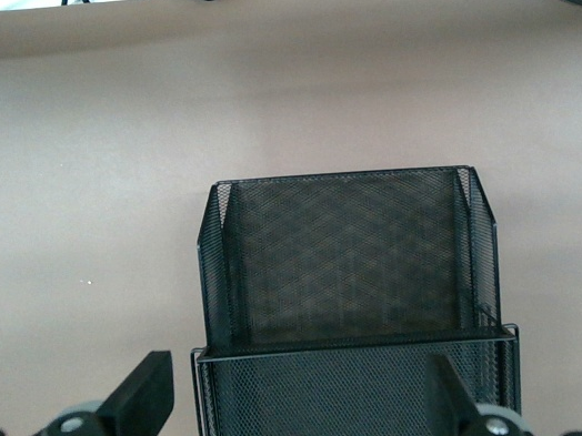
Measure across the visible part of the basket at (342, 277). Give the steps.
Real size: about 24.3 cm
Opposite edges: (207, 331), (500, 314)
Size in the image = sqrt((500 - 207)^2 + (331 - 314)^2) = 293 px
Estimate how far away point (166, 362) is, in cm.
14.5
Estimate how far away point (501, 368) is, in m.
0.35
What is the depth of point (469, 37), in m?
0.46
